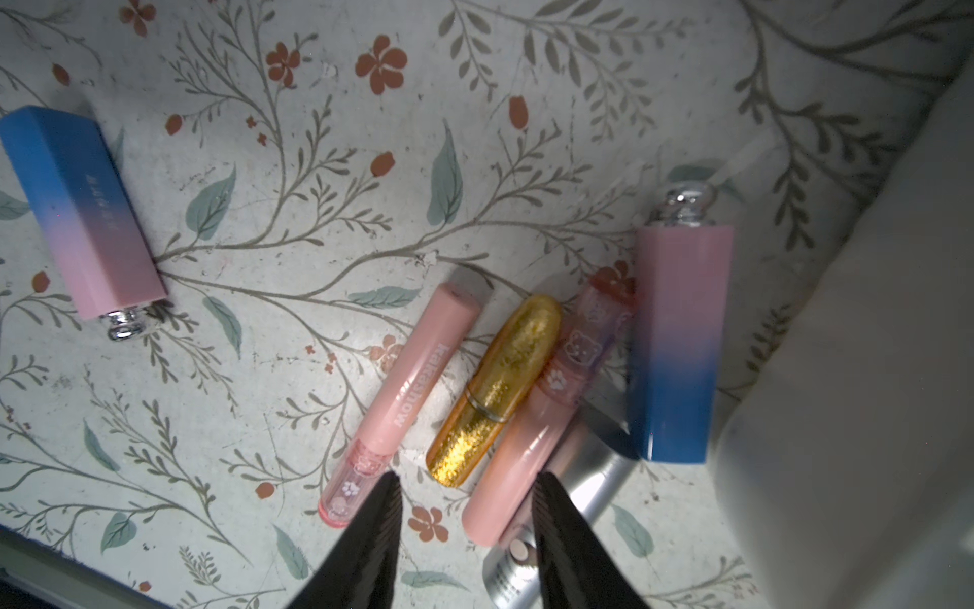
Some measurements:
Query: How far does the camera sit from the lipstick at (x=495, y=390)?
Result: 11.8 cm or so.
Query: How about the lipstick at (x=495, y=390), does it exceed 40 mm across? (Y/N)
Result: N
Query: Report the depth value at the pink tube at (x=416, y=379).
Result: About 12.4 cm from the camera.
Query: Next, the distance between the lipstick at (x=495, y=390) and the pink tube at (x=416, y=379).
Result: 2.9 cm or so.
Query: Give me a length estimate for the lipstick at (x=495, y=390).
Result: Estimated 7.7 cm.
